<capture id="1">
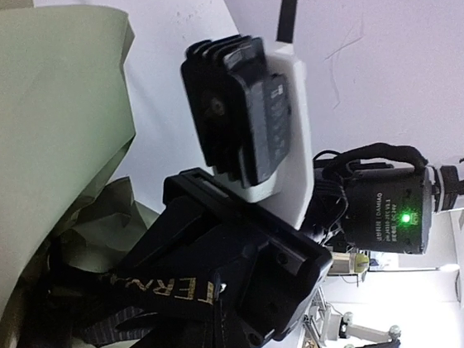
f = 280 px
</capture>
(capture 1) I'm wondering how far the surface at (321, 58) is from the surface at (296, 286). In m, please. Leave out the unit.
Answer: 0.487
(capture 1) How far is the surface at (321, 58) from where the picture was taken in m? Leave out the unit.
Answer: 0.495
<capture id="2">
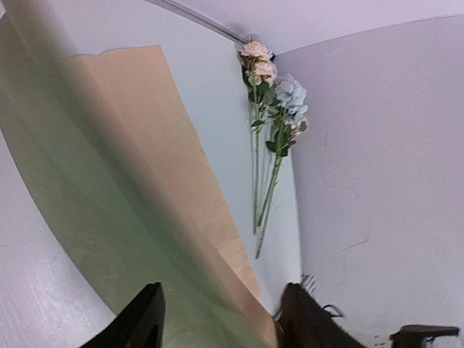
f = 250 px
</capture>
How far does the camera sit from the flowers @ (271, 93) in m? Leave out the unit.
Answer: 0.569
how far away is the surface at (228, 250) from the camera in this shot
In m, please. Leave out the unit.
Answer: 0.447
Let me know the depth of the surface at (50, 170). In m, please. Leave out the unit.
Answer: 0.212
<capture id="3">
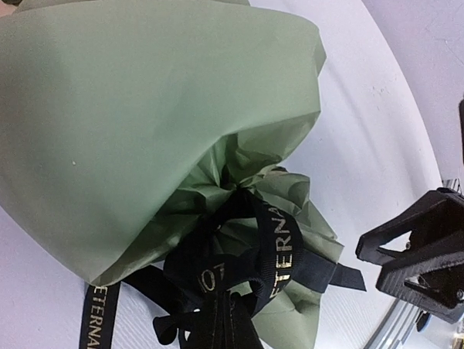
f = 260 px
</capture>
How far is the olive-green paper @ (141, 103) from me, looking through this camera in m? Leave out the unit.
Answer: 0.083
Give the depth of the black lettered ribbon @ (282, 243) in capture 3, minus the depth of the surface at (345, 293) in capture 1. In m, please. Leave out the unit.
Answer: -4.062
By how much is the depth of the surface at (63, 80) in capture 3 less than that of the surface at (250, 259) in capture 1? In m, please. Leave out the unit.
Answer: 0.043
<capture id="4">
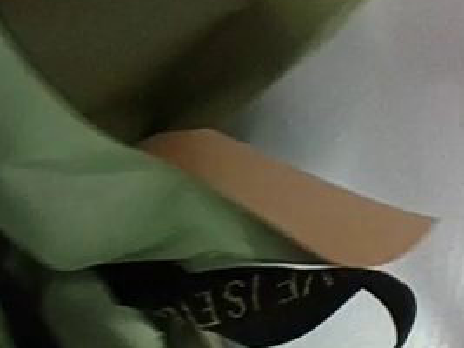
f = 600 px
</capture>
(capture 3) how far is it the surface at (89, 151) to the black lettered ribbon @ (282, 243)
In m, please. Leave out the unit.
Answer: 0.092
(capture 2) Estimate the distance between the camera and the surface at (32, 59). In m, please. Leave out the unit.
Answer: 0.196
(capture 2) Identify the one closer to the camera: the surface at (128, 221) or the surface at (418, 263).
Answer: surface at (128, 221)
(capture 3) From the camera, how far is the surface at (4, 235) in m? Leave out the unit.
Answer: 0.135
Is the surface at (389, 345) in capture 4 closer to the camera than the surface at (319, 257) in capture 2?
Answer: yes
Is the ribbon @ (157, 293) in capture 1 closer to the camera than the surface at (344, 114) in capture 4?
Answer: yes
